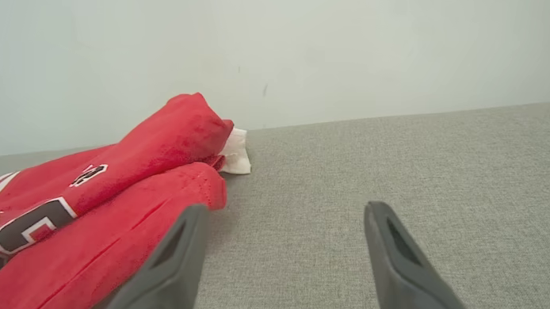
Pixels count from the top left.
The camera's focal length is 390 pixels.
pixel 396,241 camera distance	0.09 metres
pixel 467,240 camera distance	0.23 metres
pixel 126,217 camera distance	0.23 metres
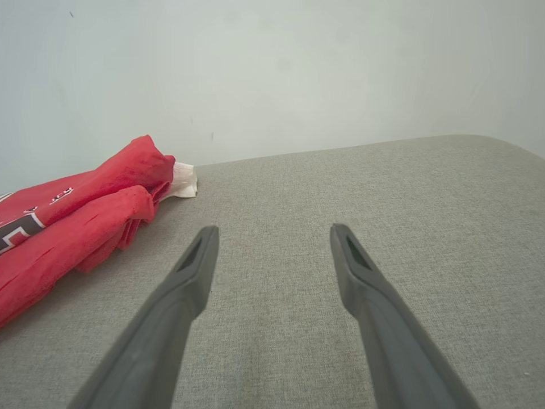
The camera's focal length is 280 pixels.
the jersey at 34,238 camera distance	0.22 metres
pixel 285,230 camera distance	0.26 metres
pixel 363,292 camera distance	0.08 metres
